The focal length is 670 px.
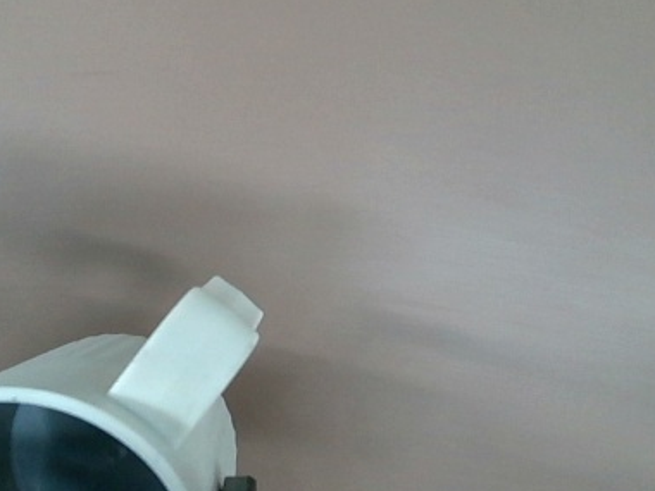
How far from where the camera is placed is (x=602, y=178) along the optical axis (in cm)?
26.6

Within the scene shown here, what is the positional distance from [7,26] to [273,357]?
6.80 inches

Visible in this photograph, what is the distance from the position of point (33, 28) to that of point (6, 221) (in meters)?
0.079

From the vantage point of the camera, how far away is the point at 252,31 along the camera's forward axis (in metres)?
0.264

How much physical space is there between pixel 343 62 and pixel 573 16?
0.289 feet

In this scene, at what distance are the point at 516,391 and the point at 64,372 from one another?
0.177 m

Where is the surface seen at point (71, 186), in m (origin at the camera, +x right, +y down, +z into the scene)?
(-0.104, -0.024, 0.264)

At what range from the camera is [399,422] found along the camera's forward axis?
0.266 meters

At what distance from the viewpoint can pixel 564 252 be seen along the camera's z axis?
26.6 cm

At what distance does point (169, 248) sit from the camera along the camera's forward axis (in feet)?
0.867

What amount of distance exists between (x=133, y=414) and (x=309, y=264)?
0.460 feet

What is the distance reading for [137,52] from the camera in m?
0.263

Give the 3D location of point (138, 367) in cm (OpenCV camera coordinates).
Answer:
(-4.0, 2.6, 13.6)

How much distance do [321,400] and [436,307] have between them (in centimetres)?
5.9

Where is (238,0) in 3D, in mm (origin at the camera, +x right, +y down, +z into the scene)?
(-35, -96, 263)

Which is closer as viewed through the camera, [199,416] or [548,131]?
[199,416]

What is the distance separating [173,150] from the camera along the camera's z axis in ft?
0.866

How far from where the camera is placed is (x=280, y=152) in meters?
0.264

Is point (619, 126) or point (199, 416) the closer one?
point (199, 416)

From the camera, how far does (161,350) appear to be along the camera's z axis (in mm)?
138

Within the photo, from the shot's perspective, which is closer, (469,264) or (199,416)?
(199,416)
